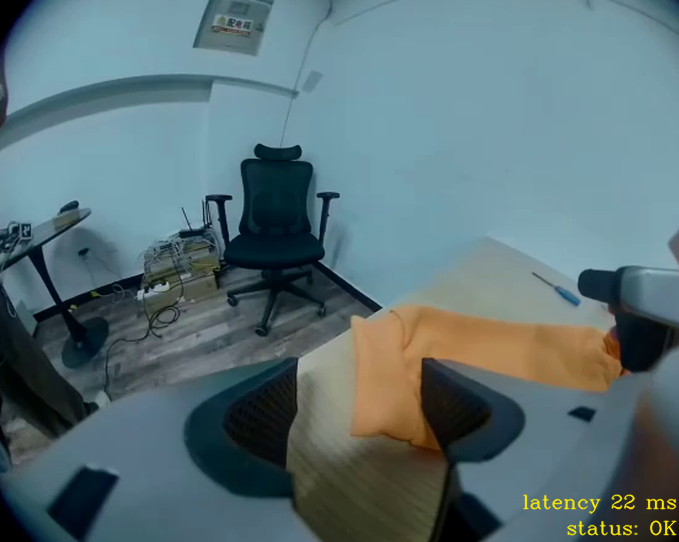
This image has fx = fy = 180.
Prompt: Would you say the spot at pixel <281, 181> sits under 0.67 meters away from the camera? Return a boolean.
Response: false

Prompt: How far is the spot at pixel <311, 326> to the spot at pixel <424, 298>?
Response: 0.972 meters

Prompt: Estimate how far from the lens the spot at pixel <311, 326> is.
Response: 1.090 meters

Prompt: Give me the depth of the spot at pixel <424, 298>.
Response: 0.205 meters

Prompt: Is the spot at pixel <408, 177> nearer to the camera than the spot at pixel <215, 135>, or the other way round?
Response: the spot at pixel <408, 177>

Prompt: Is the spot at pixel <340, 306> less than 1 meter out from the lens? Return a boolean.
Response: false

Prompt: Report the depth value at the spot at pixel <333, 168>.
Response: 1.198 meters

